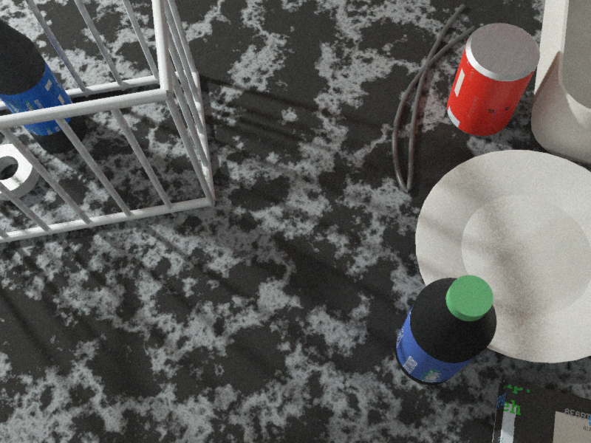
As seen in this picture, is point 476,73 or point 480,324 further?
point 476,73

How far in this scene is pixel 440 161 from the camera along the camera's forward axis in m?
0.668

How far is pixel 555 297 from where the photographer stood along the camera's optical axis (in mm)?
593

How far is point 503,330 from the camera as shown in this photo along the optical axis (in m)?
0.575

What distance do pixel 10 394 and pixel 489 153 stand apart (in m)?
0.562

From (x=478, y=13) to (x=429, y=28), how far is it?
68 mm

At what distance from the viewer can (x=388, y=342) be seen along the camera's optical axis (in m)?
0.587

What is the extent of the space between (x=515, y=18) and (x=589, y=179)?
0.247 m

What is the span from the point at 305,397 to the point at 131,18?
17.11 inches

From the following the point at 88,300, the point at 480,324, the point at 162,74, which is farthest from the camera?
the point at 88,300

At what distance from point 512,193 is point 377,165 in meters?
0.150

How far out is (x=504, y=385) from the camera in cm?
54.4

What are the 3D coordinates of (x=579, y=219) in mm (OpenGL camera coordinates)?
(303, 2, -625)

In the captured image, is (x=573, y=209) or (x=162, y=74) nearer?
(x=162, y=74)

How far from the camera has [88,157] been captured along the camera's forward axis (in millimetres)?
531

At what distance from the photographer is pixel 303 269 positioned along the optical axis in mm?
623

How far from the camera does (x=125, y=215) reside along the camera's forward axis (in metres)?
0.646

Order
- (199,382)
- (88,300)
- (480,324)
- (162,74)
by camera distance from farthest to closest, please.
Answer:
(88,300) > (199,382) > (162,74) > (480,324)

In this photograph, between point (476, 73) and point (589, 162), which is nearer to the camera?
point (476, 73)

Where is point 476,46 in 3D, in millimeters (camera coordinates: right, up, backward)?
(184, 178, -596)

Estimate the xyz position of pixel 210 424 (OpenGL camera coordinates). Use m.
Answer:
(-0.082, -0.195, -0.563)

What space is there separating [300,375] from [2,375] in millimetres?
301

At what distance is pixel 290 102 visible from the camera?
711 mm
